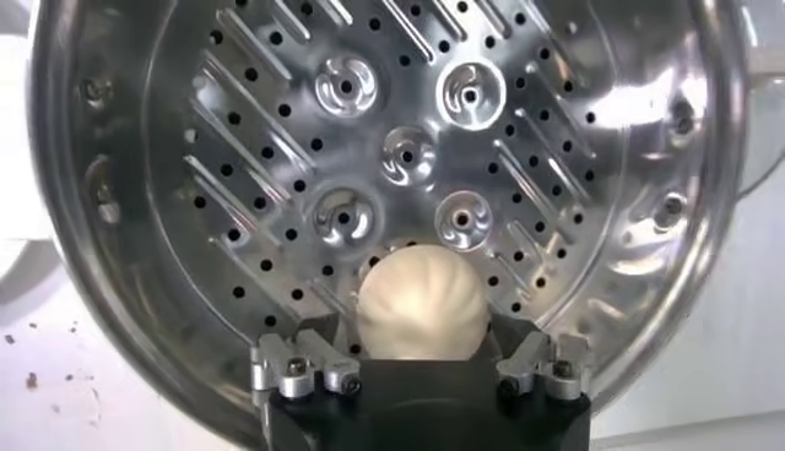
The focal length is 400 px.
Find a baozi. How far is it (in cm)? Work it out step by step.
Position in the image: (420, 306)
Opposite edges: (357, 302), (487, 302)
Size in pixels = 487 - 357 = 130 px
Real size ≈ 7.6 cm
Depth = focal length × real size / size in pixels = 400 × 7.6 / 130 = 23.4 cm
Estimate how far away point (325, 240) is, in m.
0.231
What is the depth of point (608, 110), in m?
0.249
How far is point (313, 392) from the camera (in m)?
0.145
